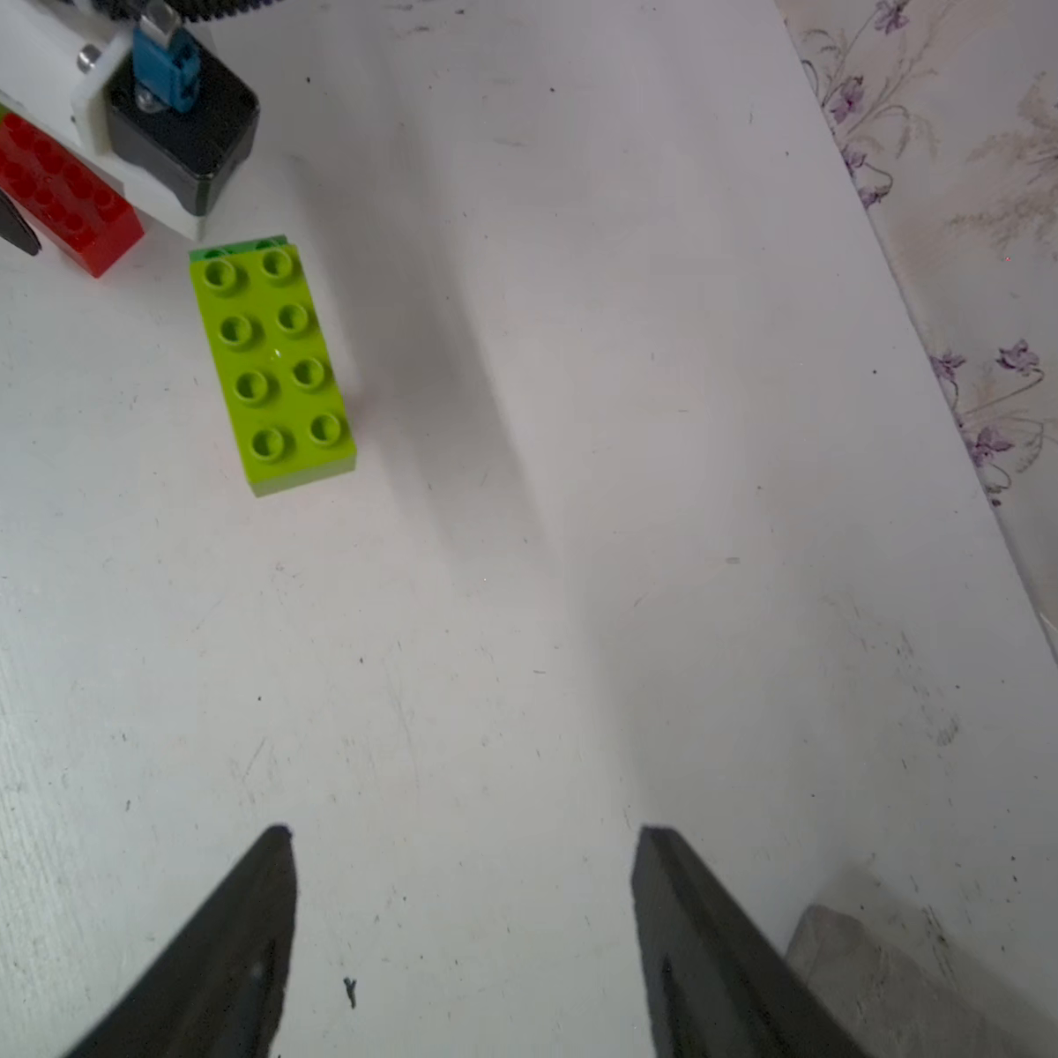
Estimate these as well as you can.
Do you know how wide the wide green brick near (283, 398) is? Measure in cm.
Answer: 3.1
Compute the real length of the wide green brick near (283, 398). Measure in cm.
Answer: 7.0
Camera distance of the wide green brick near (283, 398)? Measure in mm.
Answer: 172
